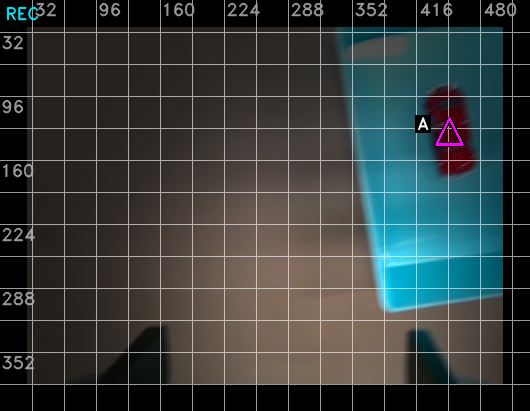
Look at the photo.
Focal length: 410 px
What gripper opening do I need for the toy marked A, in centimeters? 4.2 cm.
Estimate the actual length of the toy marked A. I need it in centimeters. 11.1 cm.
